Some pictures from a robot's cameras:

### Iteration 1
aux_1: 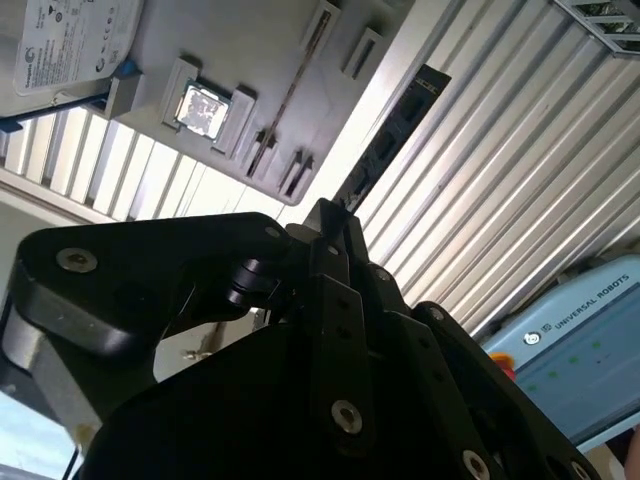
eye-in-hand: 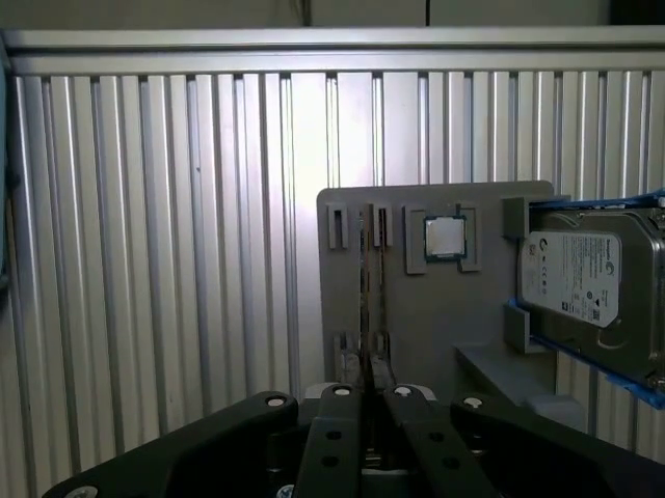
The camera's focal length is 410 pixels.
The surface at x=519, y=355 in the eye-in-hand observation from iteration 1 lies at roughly 36 cm from the camera.

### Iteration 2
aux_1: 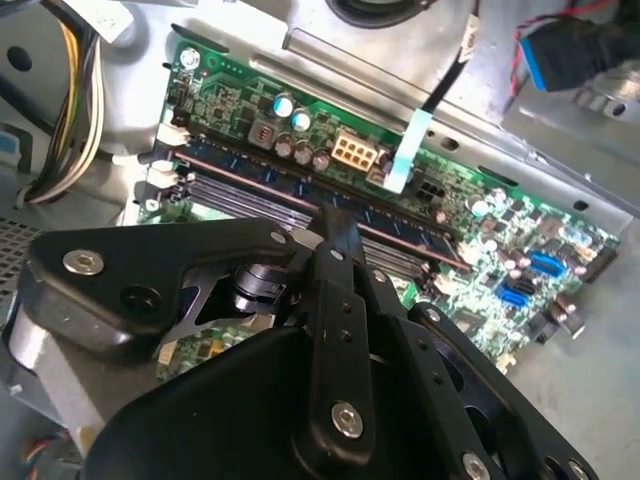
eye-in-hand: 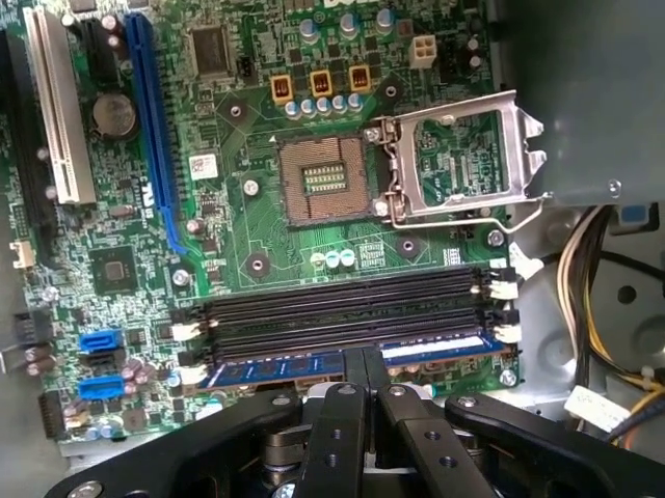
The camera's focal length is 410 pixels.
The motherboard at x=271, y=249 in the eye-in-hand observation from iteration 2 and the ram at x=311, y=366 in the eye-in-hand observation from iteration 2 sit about 6 cm from each other.
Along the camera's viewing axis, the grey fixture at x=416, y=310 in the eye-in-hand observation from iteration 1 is 35 cm out.
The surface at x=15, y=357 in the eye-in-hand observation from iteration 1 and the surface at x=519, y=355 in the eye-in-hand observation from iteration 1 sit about 44 cm from each other.
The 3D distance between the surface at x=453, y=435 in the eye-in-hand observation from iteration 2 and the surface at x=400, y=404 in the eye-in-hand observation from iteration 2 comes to 2 cm.
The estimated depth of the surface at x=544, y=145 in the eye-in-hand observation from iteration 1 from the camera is 36 cm.
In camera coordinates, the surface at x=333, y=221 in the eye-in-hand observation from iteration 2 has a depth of 20 cm.
